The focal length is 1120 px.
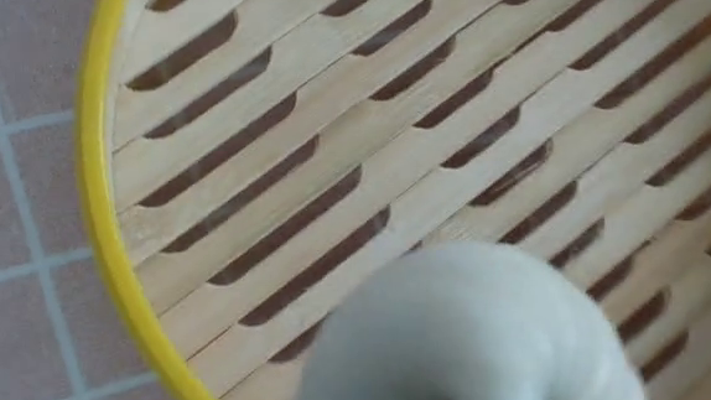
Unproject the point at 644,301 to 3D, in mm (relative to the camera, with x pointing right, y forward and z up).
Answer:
(84, 319, -30)

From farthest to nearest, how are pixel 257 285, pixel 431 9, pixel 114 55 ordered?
pixel 431 9 → pixel 257 285 → pixel 114 55

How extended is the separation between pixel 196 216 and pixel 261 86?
0.041 m

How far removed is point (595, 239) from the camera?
0.321 m

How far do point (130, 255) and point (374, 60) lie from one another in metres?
0.088

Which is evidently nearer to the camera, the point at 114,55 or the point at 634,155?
the point at 114,55

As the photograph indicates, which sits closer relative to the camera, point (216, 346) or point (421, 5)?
point (216, 346)

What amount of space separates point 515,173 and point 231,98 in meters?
0.085

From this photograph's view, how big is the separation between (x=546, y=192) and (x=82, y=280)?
0.446ft

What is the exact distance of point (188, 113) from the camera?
1.037ft

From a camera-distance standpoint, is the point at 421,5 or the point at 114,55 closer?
the point at 114,55

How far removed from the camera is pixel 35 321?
32.6 cm

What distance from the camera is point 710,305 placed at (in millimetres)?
320

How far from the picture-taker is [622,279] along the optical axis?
0.321m

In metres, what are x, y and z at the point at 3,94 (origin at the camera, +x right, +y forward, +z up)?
(-0.100, 0.331, 0.030)

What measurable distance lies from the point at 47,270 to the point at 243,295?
0.062 meters

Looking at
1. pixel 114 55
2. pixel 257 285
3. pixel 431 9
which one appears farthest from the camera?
pixel 431 9

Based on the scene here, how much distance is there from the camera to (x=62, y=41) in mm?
335

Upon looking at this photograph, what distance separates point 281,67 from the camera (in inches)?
12.56

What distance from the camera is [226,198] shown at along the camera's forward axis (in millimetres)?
309

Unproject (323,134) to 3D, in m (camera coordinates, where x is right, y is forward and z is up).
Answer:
(-0.009, 0.318, 0.019)

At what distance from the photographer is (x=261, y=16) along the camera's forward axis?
32.0 centimetres

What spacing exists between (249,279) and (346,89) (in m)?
0.061
